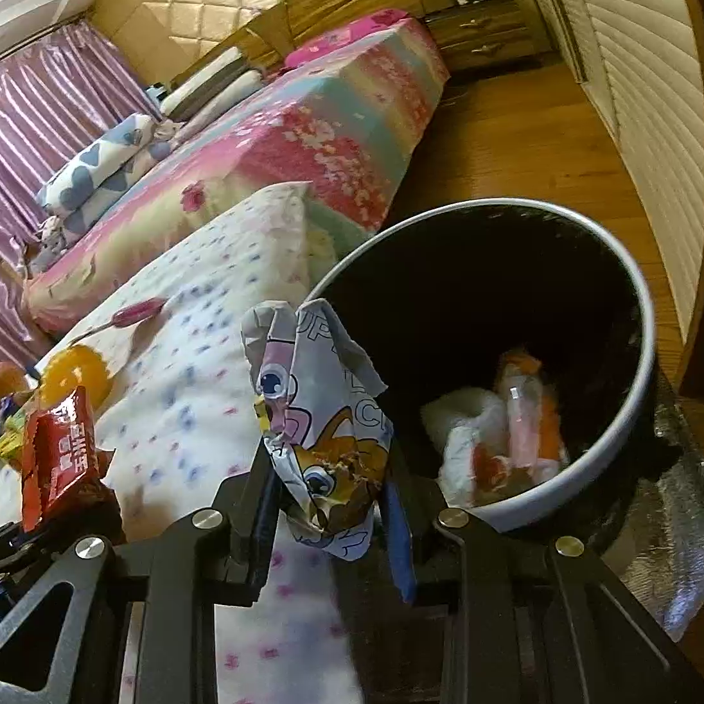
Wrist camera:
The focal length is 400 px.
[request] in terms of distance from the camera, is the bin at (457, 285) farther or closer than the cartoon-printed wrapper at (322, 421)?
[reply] Farther.
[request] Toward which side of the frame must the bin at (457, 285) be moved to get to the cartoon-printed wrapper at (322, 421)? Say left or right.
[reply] Left.
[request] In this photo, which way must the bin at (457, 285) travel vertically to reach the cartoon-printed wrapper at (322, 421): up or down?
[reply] Down.
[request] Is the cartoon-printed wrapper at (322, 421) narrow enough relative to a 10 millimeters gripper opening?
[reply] No.
